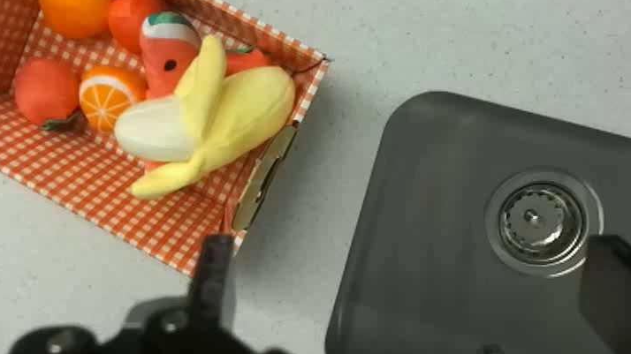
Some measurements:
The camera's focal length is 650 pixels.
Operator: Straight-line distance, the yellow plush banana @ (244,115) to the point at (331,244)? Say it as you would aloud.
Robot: Seventeen centimetres.
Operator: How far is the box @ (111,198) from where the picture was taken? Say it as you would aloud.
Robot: Forty-seven centimetres.
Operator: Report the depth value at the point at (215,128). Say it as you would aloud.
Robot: Forty-two centimetres.
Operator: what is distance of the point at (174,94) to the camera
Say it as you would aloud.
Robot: Forty-four centimetres.
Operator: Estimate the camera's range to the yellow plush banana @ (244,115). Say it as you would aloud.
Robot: Forty-two centimetres.
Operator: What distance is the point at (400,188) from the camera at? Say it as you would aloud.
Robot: Fifty-five centimetres.
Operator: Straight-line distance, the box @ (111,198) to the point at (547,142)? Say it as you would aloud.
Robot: Thirty-four centimetres.
